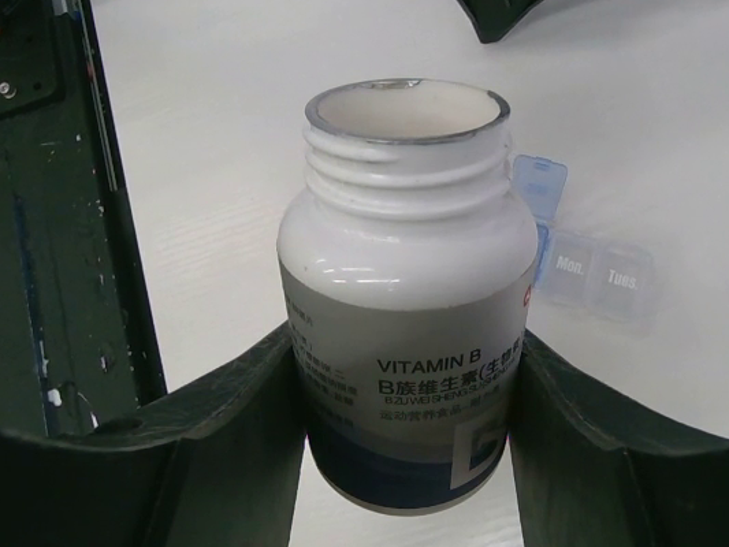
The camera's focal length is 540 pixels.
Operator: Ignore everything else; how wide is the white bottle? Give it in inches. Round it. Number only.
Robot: 2
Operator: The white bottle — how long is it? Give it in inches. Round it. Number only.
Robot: 4
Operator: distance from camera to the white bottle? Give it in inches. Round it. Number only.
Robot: 3
